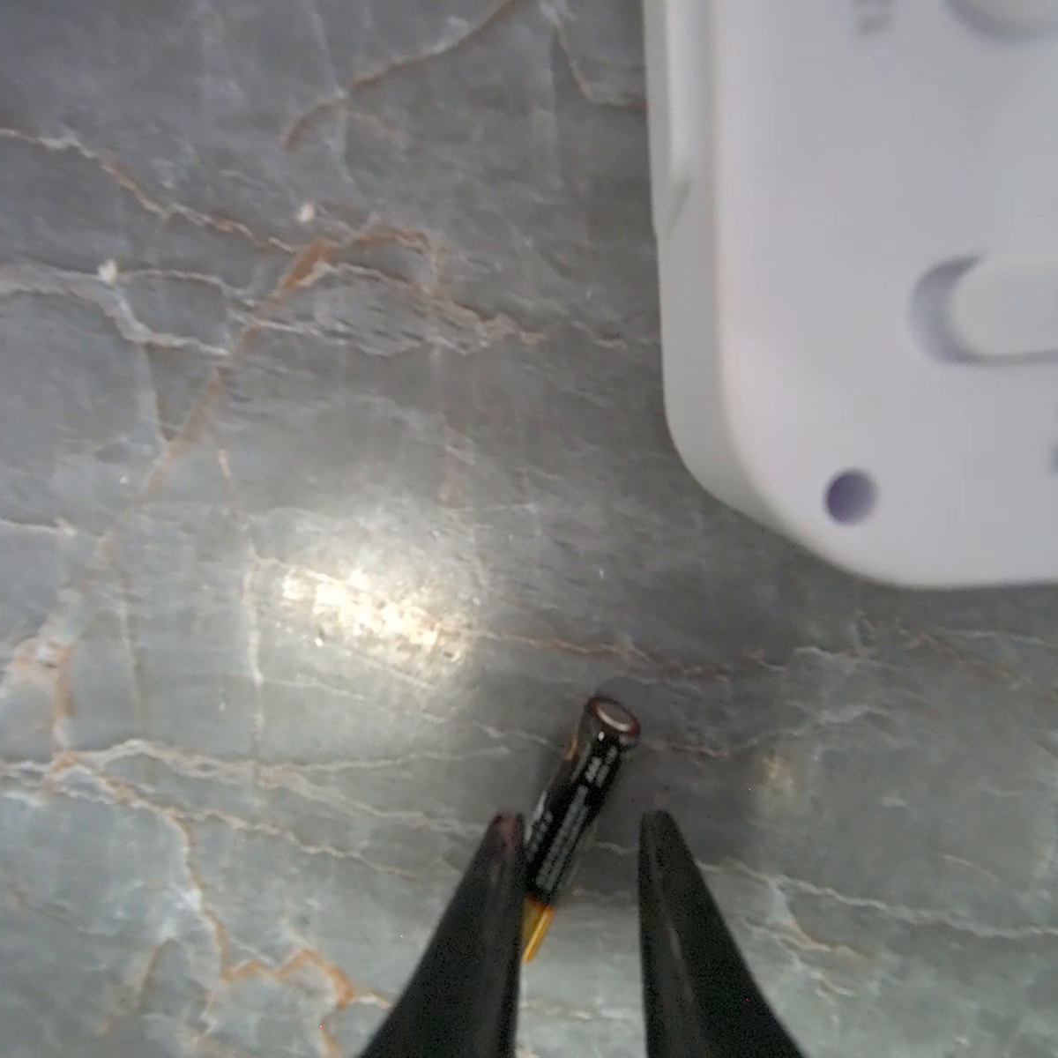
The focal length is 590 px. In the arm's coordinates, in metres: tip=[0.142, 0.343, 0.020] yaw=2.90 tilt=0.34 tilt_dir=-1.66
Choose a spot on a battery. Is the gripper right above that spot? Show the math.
Battery: pixel (583, 795)
Where the gripper would land: (581, 825)
Offset right in the image ≈ 0.000 m
Offset up in the image ≈ 0.005 m
Image right, in the arm's axes = (cos(yaw), sin(yaw)) = (cos(2.90), sin(2.90)) = (-0.971, 0.239)
Image up, in the arm's axes = (-sin(yaw), cos(yaw)) = (-0.239, -0.971)
Move = offset right * image right + offset up * image up = 0.000 * (-0.971, 0.239) + 0.005 * (-0.239, -0.971) = (-0.001, -0.005) m
New position = tip + move = (0.142, 0.343) + (-0.001, -0.005) = (0.141, 0.338) m
Length of the move = sqrt((-0.001)^2 + (-0.005)^2) = 0.005 m
Lined up (within 0.02 m)? 0.005 < 0.02, so yes
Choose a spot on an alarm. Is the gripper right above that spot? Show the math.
Alarm: pixel (1053, 275)
Where the gripper would land: (581, 825)
Offset right in the image ≈ 0.037 m
Offset up in the image ≈ 0.074 m
Image right, in the arm's axes = (cos(yaw), sin(yaw)) = (cos(2.90), sin(2.90)) = (-0.971, 0.239)
Image up, in the arm's axes = (-sin(yaw), cos(yaw)) = (-0.239, -0.971)
Move = offset right * image right + offset up * image up = 0.037 * (-0.971, 0.239) + 0.074 * (-0.239, -0.971) = (-0.054, -0.063) m
New position = tip + move = (0.142, 0.343) + (-0.054, -0.063) = (0.088, 0.280) m
Length of the move = sqrt((-0.054)^2 + (-0.063)^2) = 0.083 m
Lined up (within 0.02 m)? 0.083 >= 0.02, so no
